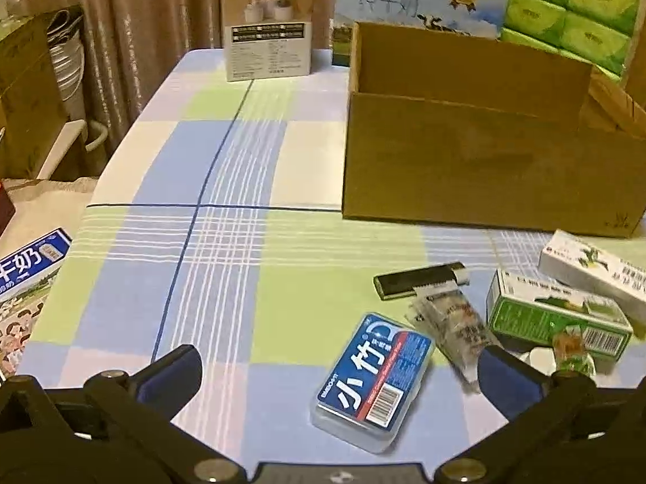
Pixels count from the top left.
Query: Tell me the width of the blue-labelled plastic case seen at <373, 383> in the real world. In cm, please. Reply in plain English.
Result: About 5.3 cm across.
